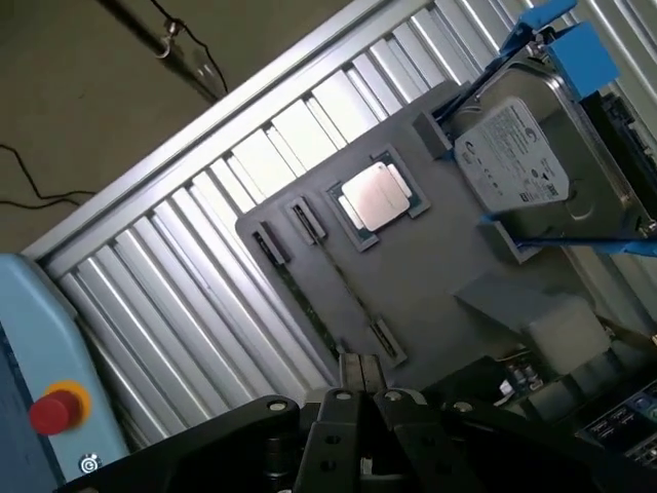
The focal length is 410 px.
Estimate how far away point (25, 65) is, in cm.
123.6
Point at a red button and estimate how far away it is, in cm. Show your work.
Location: (55, 413)
Edges: (46, 396), (64, 430)
Size in pixels = sqrt((64 - 46)**2 + (430 - 396)**2) = 38 px
Physical size ~ 2.8 cm
Distance from the camera = focal length * physical size / size in pixels = 410 * 2.8 / 38 = 30.2 cm
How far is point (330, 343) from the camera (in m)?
0.322
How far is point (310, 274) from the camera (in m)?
0.321
